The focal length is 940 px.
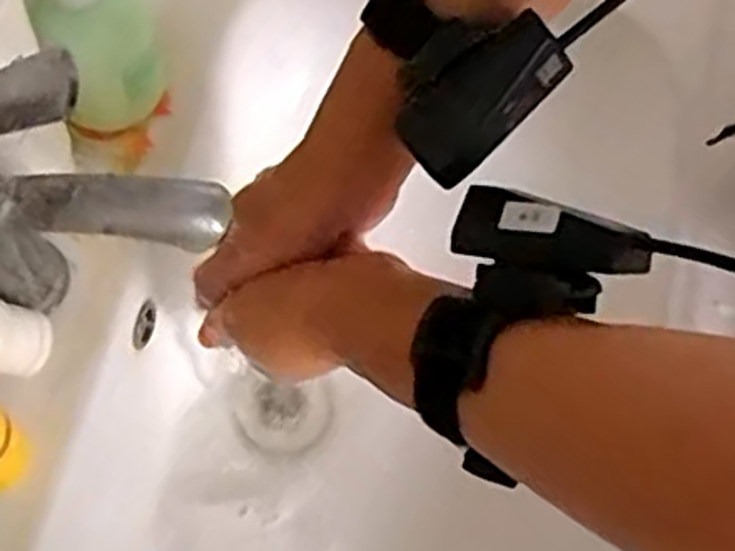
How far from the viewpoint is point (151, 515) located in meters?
0.55

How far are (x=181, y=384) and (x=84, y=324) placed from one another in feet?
0.35

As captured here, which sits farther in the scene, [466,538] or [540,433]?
[466,538]

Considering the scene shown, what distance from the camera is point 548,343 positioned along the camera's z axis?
33.8 cm

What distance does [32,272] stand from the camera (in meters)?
0.45

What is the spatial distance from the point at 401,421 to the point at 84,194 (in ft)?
0.99

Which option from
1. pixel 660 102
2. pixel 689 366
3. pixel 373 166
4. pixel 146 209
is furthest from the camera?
pixel 660 102

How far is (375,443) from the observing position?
1.993ft

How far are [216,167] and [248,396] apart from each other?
0.484 feet

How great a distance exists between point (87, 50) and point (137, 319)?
5.95 inches

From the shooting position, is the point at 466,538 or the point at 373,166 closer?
the point at 373,166

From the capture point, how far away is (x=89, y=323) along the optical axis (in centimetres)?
49.6

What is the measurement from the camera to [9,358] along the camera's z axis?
44.8 centimetres

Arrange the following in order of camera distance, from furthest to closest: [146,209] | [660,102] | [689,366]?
[660,102] → [146,209] → [689,366]

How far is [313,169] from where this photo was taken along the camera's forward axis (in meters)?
0.42

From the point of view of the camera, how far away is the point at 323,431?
0.60m

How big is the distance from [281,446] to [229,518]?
55 millimetres

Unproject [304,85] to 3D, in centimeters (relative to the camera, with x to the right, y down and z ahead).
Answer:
(-4.3, -12.5, 60.9)

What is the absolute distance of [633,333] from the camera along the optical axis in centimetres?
32.2

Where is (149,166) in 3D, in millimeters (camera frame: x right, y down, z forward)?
(-126, -63, 526)

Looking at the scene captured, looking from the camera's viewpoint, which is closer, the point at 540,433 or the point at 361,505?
the point at 540,433

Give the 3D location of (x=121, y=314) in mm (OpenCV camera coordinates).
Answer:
(-135, 21, 501)

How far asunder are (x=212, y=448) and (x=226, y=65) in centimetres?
23.7
